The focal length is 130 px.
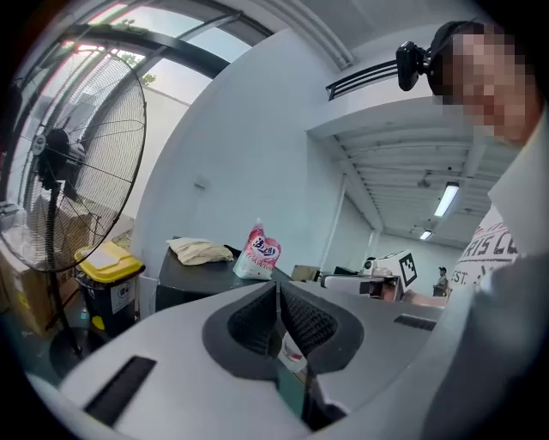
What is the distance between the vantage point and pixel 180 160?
776 mm

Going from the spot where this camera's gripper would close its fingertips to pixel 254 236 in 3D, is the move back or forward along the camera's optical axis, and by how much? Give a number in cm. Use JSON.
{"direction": "forward", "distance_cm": 43.2}

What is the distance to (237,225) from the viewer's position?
1108 millimetres

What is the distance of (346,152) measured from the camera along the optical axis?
1893mm

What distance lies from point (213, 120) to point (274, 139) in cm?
62.6

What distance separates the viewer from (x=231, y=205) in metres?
1.06

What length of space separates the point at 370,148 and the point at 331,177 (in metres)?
0.76

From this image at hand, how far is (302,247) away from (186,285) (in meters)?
1.53

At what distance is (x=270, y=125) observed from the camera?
116.6cm

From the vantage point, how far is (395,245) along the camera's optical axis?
3894 mm

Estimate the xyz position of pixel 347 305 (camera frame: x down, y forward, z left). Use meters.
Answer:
(0.052, 0.062, -0.043)

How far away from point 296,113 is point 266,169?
90.6 cm

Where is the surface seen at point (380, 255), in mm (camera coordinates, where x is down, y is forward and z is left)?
(1497, 4226, -4206)

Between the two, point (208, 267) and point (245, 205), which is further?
point (245, 205)

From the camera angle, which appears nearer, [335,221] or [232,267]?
[232,267]

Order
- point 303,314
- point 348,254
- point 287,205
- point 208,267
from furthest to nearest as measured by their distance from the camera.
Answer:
point 348,254 → point 287,205 → point 208,267 → point 303,314

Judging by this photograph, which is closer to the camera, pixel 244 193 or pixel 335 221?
pixel 244 193

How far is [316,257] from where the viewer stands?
194.7 cm

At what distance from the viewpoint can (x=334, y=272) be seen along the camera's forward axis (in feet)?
7.69

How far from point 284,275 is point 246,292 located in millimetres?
641

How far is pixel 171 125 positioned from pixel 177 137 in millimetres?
119

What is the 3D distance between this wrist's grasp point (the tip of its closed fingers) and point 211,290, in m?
0.33

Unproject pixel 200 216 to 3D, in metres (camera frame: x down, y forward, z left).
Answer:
(-0.009, 0.916, 0.575)

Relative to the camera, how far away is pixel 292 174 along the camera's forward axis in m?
1.42

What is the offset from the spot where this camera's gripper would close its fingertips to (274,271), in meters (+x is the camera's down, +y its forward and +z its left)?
(0.243, 0.583, 0.009)

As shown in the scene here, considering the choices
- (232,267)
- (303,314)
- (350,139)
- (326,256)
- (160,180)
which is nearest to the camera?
(303,314)

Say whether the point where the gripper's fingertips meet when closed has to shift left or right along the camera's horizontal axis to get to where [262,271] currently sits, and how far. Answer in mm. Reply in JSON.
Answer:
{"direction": "left", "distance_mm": 58}
